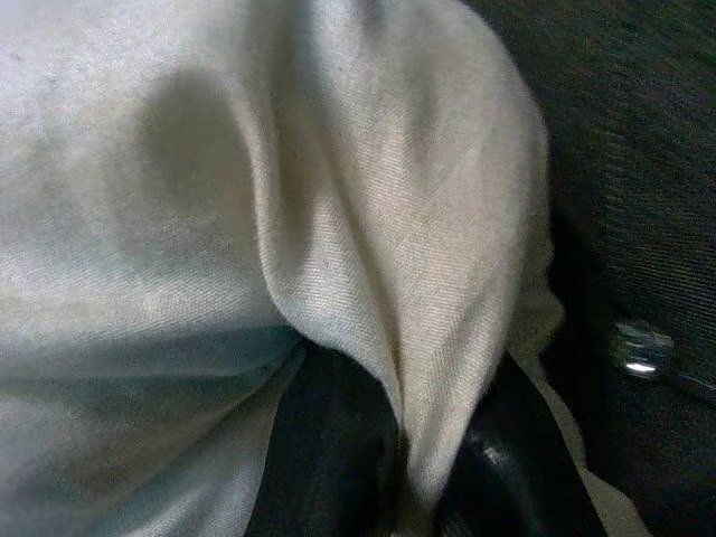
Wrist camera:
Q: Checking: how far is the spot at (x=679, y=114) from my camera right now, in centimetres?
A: about 10.7 centimetres
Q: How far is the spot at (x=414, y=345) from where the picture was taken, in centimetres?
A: about 6.3 centimetres
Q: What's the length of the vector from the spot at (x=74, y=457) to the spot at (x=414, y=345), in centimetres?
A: about 5.3 centimetres
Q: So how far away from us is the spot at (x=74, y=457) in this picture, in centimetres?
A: about 6.7 centimetres
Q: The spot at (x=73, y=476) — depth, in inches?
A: about 2.7 inches
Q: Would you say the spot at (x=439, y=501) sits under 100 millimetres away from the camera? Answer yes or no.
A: yes
